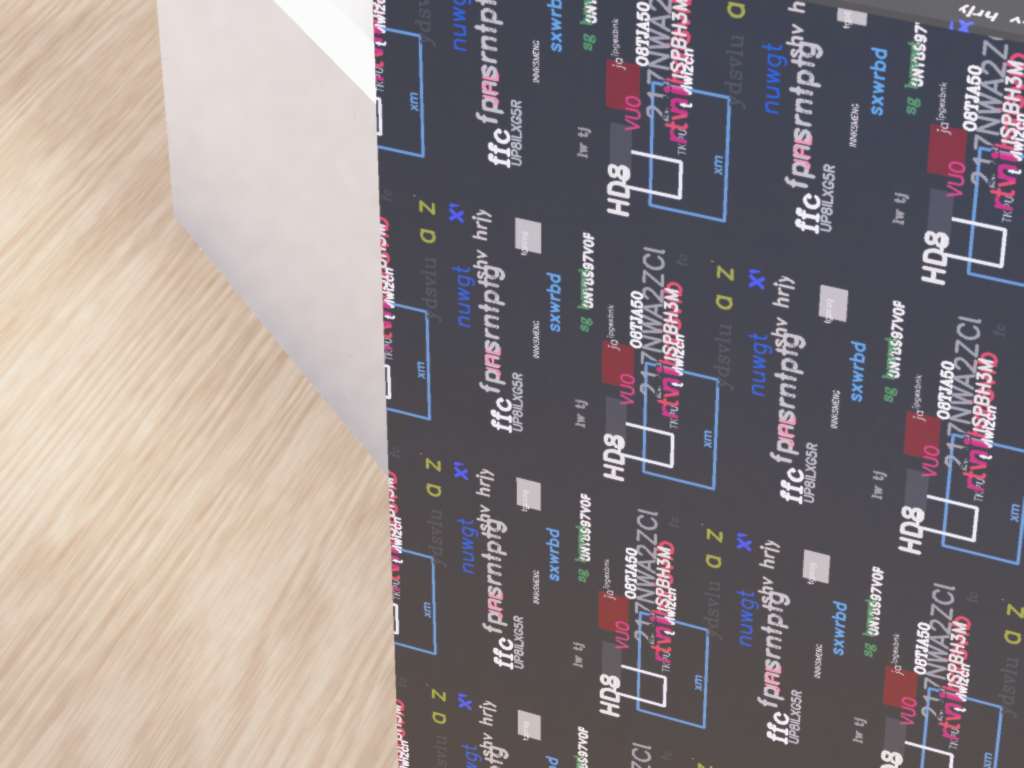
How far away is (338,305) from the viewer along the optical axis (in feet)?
2.810

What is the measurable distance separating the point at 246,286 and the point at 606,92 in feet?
1.554

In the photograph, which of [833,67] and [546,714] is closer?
[833,67]

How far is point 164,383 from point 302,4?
0.422ft

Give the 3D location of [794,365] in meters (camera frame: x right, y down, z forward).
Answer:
(0.044, -0.003, 0.476)

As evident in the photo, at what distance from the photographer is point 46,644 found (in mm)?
796

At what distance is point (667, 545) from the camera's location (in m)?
0.506

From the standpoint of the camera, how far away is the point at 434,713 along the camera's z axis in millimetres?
549

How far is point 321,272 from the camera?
862 mm

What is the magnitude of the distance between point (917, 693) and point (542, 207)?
0.103m

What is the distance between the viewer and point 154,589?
0.815 meters

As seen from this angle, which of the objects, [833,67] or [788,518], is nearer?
[833,67]

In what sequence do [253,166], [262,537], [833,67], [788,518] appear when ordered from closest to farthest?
[833,67]
[788,518]
[262,537]
[253,166]

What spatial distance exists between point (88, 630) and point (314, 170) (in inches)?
5.65

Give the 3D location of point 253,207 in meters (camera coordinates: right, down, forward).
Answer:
(-0.077, -0.052, 0.901)

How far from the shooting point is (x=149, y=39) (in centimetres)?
107.6

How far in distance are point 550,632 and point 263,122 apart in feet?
1.226

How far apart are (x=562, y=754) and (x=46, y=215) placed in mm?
478

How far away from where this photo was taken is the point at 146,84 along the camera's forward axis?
41.26 inches

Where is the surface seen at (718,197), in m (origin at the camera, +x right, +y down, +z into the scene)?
(0.032, -0.029, 0.465)

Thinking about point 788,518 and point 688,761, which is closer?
point 788,518

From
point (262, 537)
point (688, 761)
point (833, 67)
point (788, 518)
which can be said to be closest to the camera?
point (833, 67)

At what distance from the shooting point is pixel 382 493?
0.850 metres
